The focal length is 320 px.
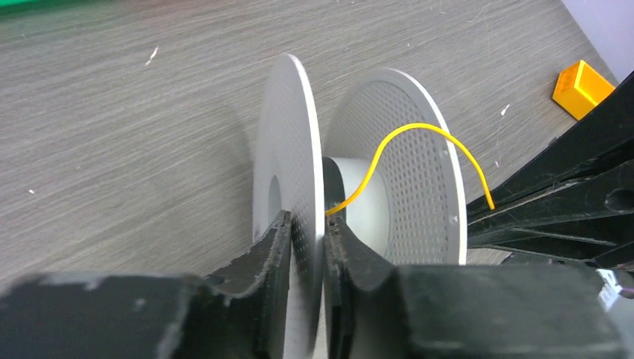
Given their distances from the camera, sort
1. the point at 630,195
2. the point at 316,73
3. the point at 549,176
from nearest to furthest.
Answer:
the point at 630,195 < the point at 549,176 < the point at 316,73

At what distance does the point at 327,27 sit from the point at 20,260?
37.6 centimetres

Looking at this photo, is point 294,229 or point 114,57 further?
point 114,57

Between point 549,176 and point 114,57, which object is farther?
point 114,57

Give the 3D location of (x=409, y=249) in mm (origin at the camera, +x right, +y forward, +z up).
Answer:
(49, 170, -36)

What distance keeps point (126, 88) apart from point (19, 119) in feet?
0.28

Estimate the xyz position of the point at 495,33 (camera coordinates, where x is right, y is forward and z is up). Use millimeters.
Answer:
(274, 491, 226)

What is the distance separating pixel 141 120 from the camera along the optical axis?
11.72 inches

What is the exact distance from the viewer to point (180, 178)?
0.29 meters

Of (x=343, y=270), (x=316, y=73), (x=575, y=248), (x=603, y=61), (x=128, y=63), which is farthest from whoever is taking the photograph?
(x=603, y=61)

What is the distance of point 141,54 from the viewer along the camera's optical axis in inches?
12.39

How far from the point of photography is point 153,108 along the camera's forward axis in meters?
0.30

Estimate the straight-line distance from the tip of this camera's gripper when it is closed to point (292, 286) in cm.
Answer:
3.0

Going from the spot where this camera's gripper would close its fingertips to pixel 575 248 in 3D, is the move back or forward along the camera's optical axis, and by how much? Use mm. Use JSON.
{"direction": "forward", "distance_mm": 22}

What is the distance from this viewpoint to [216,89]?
328 mm

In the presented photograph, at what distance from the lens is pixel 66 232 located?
0.26 metres

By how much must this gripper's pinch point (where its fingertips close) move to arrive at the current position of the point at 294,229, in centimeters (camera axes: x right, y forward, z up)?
(-0.6, -0.9, -0.3)

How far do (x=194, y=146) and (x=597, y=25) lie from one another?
709mm

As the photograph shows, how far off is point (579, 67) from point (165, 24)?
56.2 cm

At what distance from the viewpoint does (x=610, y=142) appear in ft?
0.42

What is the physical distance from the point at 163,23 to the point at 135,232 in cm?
21.4

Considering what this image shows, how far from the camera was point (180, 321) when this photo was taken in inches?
1.22

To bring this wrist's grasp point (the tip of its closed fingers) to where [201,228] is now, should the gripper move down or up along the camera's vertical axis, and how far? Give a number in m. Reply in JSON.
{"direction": "down", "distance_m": 0.025}

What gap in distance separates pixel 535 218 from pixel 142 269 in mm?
278

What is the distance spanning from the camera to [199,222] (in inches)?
11.38

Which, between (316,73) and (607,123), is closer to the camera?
(607,123)

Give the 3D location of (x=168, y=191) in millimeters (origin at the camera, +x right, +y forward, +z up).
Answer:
(-133, 288, -10)
